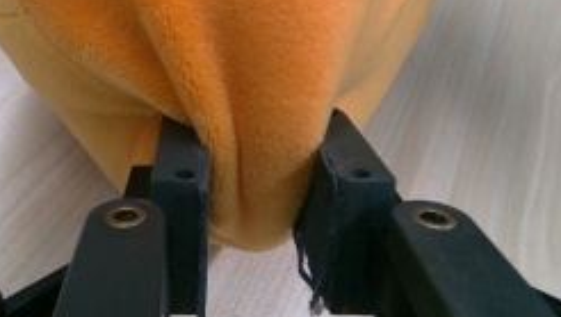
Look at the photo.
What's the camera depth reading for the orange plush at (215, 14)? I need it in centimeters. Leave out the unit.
7.5
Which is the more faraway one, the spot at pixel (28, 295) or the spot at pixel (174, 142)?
spot at pixel (174, 142)
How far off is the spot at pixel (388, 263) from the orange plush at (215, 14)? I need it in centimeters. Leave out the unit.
4.6
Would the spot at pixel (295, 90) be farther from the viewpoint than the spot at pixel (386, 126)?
No
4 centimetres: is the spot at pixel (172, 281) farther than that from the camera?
Yes
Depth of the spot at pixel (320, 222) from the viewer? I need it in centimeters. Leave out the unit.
8.6
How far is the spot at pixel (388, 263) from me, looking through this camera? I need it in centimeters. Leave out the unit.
7.8
